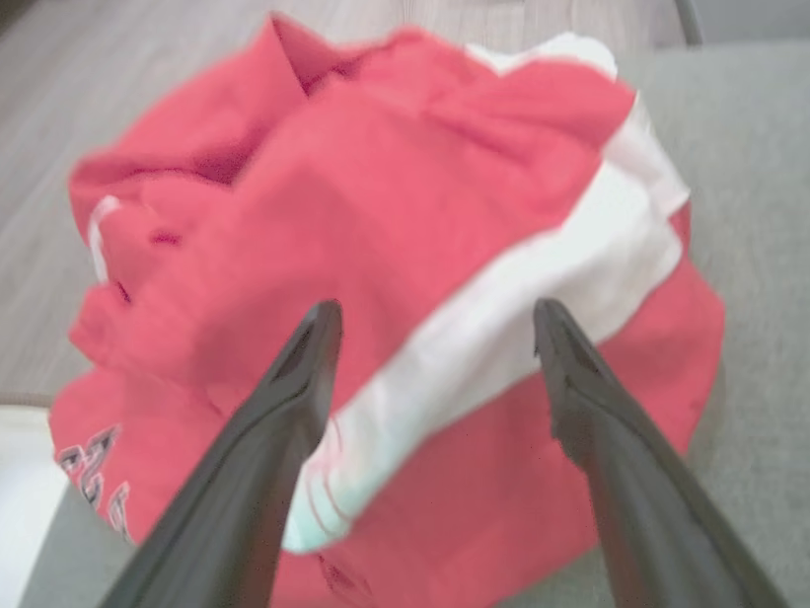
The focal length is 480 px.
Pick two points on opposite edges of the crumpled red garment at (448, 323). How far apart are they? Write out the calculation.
Real size ≈ 21.8 cm
Edge pixels: (84, 300), (721, 341)
Apparent size = √((721 − 84)² + (341 − 300)²) = 638 px
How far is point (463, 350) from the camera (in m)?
0.108
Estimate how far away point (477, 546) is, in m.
0.123
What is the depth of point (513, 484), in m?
0.124
